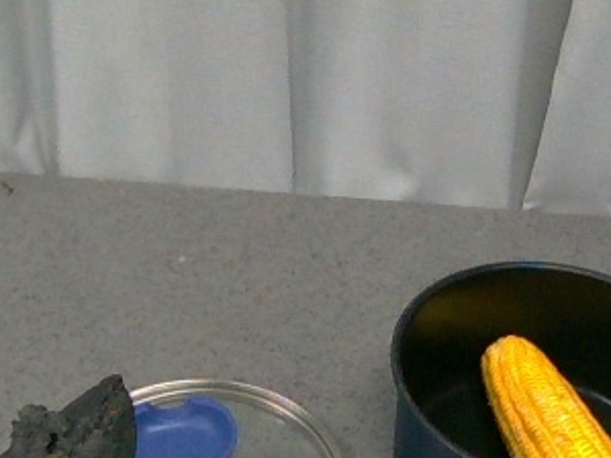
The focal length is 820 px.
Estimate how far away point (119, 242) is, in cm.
63.2
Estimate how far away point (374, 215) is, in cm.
68.6
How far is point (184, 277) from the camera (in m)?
0.602
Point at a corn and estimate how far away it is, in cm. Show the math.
Pixel: (560, 448)
Opposite edges: (511, 454), (584, 401)
Apparent span = √((584 - 511)² + (454 - 401)²) = 90 px
Physical span ≈ 4.7 cm
Depth = focal length · physical span / apparent span = 820 · 4.7 / 90 = 42.8 cm
